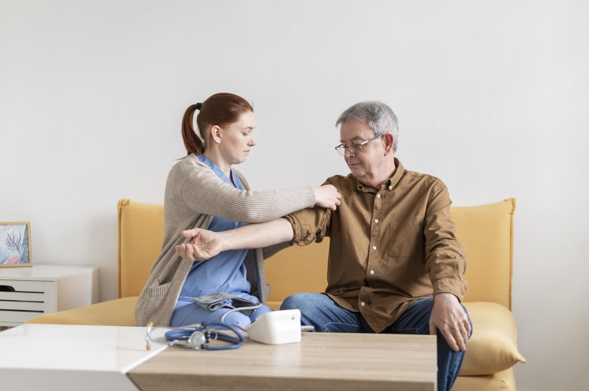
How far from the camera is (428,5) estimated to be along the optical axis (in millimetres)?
2717

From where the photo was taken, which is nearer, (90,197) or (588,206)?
(588,206)

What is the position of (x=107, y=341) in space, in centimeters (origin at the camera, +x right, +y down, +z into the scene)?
(-43, 34, 132)

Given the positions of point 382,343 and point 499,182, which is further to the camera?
point 499,182

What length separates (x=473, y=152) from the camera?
268cm

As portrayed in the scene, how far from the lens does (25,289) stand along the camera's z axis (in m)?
2.67

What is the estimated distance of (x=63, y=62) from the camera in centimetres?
313

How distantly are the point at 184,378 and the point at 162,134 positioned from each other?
6.94ft

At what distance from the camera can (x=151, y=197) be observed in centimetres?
303

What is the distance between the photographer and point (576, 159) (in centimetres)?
259

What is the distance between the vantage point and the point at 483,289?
2475 millimetres

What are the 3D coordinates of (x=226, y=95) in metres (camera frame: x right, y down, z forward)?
(-0.24, -0.35, 2.00)

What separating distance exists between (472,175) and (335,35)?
0.95 metres

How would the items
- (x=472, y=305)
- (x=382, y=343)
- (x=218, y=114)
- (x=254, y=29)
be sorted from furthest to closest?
(x=254, y=29) → (x=472, y=305) → (x=218, y=114) → (x=382, y=343)

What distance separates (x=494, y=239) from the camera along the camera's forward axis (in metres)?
2.48

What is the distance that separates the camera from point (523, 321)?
2643 millimetres

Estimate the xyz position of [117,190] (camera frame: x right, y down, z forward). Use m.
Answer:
(-0.95, -0.02, 3.07)

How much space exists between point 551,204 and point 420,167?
61 centimetres

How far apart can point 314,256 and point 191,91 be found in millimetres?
1096

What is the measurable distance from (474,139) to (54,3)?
7.69 ft

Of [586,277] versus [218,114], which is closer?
[218,114]

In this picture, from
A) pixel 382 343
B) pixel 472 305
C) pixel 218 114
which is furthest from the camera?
pixel 472 305

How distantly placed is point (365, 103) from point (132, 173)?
1.53 m
